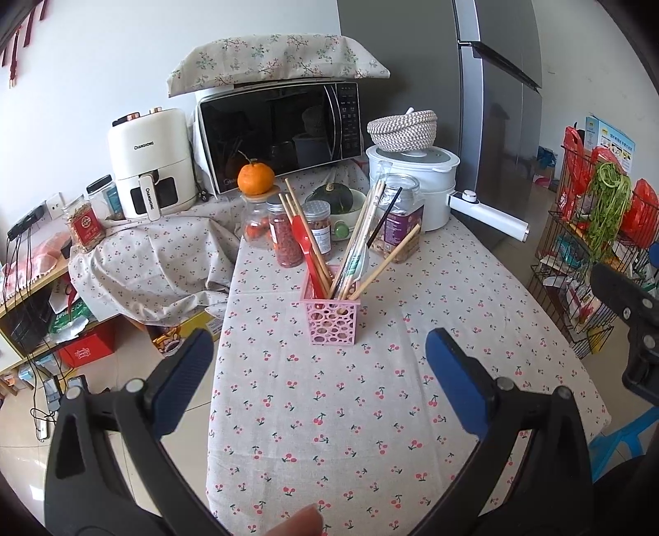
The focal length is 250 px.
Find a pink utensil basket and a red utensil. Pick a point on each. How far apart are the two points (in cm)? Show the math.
Pink utensil basket: pixel (330, 319), depth ≈ 33.4 cm
Red utensil: pixel (300, 235), depth ≈ 35.2 cm
Offset in the image plane ≈ 12.1 cm
Depth offset = 35.2 - 33.4 = 1.8 cm
Distance = sqrt(offset in the image plane^2 + depth offset^2) = sqrt(12.1^2 + 1.8^2) = 12.2 cm
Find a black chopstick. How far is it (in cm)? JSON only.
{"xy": [376, 231], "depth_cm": 33.9}
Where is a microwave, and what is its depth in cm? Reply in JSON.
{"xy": [289, 125], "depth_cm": 59.4}
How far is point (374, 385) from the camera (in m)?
0.31
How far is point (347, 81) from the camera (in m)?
0.59
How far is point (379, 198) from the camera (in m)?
0.30
